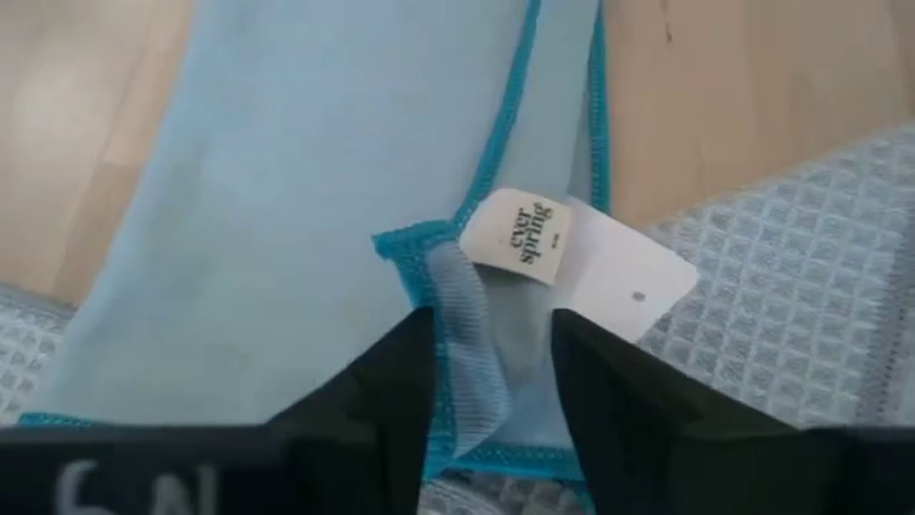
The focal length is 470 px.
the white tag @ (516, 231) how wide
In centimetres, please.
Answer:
The white tag @ (516, 231): about 2.8 cm.
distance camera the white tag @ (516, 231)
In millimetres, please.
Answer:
Roughly 134 mm from the viewpoint.
